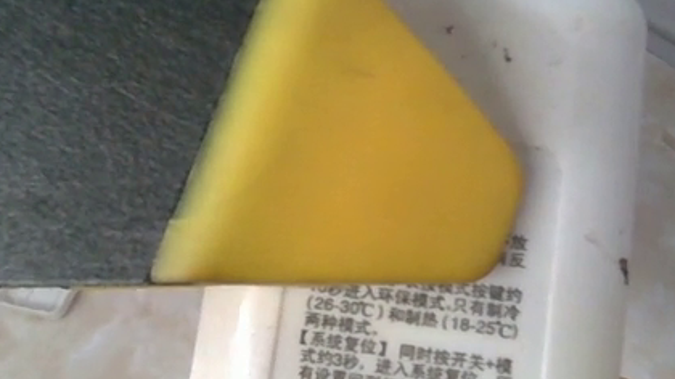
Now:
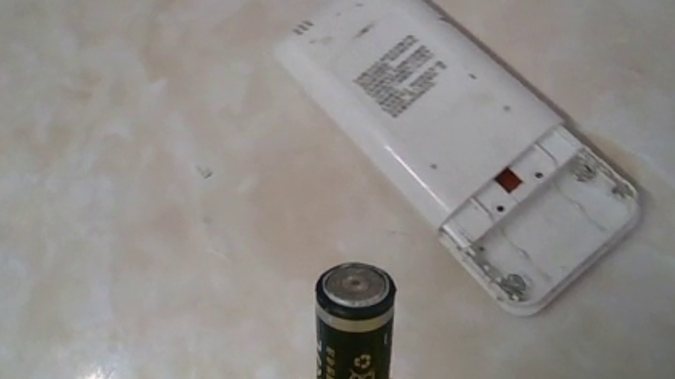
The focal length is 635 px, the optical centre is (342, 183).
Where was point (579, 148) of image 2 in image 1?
out of view
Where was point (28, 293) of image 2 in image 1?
out of view
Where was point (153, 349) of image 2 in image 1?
out of view
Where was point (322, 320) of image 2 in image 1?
moved
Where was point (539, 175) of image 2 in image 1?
out of view
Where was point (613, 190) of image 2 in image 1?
out of view
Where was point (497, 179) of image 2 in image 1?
out of view
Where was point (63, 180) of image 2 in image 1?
out of view
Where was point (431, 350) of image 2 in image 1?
out of view
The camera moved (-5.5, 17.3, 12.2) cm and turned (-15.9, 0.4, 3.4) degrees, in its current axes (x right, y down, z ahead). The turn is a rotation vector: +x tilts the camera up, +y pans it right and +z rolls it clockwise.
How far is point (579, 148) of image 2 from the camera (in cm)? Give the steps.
Same point in image 1: out of view, so can't triangulate
Depth ≈ 19.4 cm
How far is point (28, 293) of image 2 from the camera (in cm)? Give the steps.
Same point in image 1: out of view, so can't triangulate
Depth ≈ 22.3 cm
